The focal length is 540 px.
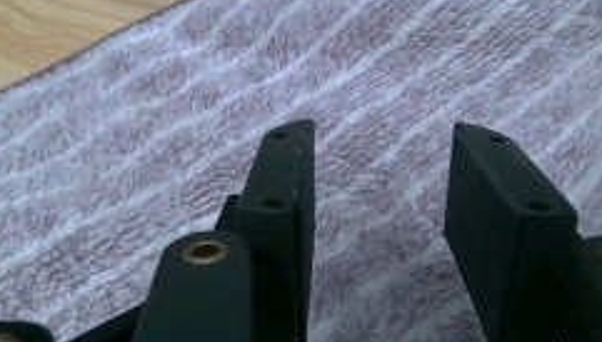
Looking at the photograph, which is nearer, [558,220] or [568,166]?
[558,220]

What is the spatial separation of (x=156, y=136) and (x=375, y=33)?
0.244ft

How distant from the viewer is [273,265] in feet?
0.242

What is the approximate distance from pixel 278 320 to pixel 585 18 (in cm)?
14.2

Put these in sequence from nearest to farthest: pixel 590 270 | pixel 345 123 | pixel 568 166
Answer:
pixel 590 270, pixel 568 166, pixel 345 123

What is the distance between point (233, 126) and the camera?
157mm

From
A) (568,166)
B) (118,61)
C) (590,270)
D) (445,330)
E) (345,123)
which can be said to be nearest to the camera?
(590,270)

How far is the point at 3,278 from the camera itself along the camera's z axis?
13.7 cm

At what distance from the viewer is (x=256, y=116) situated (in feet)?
0.522

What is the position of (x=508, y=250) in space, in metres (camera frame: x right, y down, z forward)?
(0.028, 0.011, 0.072)

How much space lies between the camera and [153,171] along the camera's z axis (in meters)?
0.151

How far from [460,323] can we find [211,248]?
2.06 inches

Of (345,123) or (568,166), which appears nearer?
(568,166)

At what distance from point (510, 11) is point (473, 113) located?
0.044 meters

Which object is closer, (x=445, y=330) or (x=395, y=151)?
(x=445, y=330)

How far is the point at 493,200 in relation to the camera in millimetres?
77

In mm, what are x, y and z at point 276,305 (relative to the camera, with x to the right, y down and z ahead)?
(-3, 18, 75)

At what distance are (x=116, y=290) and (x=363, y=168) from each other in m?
0.064

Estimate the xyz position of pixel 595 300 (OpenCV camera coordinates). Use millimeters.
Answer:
(34, 15, 60)

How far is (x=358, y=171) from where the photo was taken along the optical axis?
0.445 ft

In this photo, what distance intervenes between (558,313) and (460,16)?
12.2 centimetres

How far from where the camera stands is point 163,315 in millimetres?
59

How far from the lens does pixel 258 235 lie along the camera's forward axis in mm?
73
